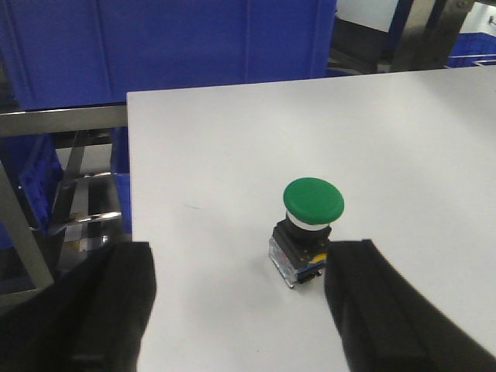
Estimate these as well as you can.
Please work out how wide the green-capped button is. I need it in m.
Around 0.037 metres, I'd say.
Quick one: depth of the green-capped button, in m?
Around 0.236 metres.
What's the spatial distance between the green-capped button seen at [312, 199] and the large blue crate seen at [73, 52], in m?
Somewhere around 0.391 metres.
